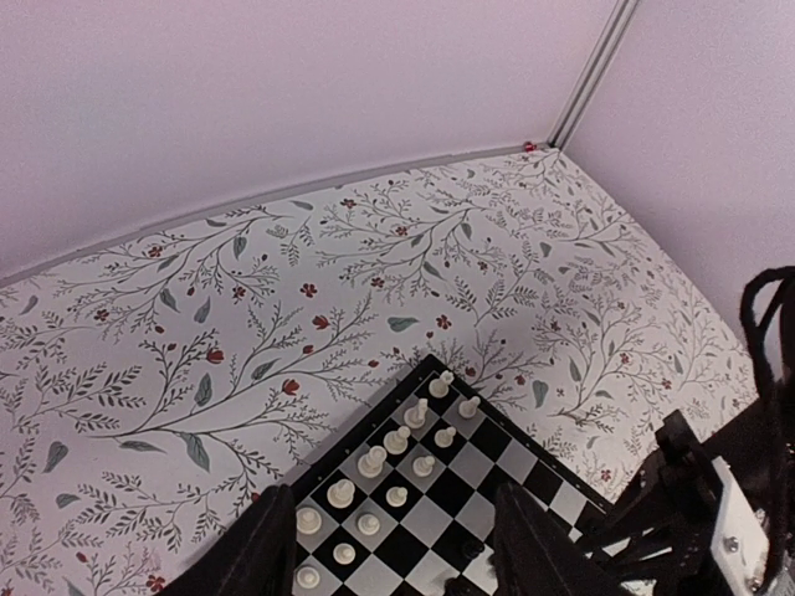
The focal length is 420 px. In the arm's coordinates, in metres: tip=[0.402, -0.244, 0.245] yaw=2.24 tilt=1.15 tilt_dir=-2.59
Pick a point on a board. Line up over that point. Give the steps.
Board: at (415, 553)
Where the gripper would land: (319, 555)
Gap right in the image ~ 0.071 m
Gap up in the image ~ 0.005 m
Image right, in the arm's axes = (cos(yaw), sin(yaw)) = (cos(2.24), sin(2.24)) = (-0.620, 0.784)
Image up, in the arm's axes = (-sin(yaw), cos(yaw)) = (-0.784, -0.620)
Move = gap right * image right + gap up * image up = 0.071 * (-0.620, 0.784) + 0.005 * (-0.784, -0.620) = (-0.048, 0.053) m
Target = tip + move = (0.402, -0.244) + (-0.048, 0.053) = (0.354, -0.191) m
Distance to move = sqrt((-0.048)**2 + 0.053**2) = 0.072 m
Lined up already (within 0.02 m)? 0.072 >= 0.02, so no
